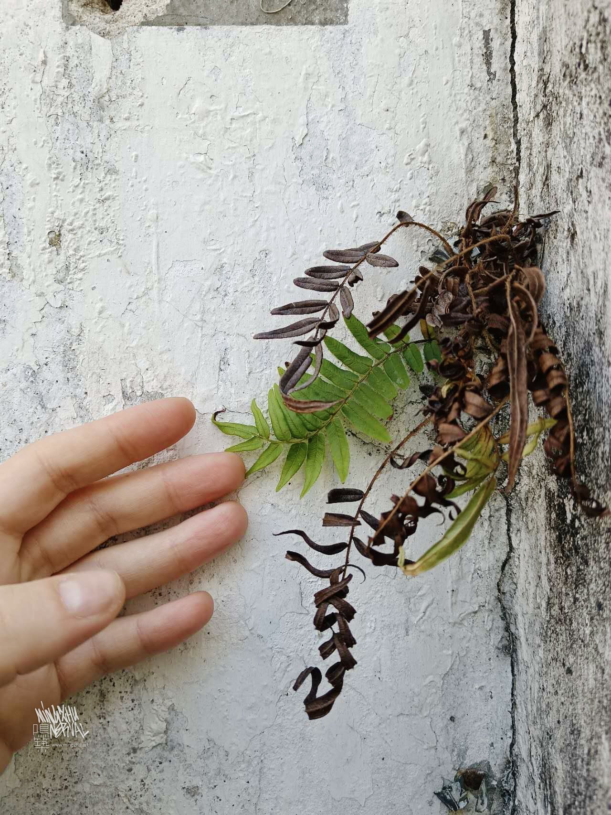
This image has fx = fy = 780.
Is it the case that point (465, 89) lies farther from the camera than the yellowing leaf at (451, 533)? Yes.
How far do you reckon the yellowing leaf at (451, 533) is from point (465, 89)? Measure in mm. 202 mm.
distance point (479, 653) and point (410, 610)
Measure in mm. 37 mm.
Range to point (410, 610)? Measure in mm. 355 mm.
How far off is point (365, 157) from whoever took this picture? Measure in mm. 351 mm.
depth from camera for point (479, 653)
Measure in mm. 357 mm.
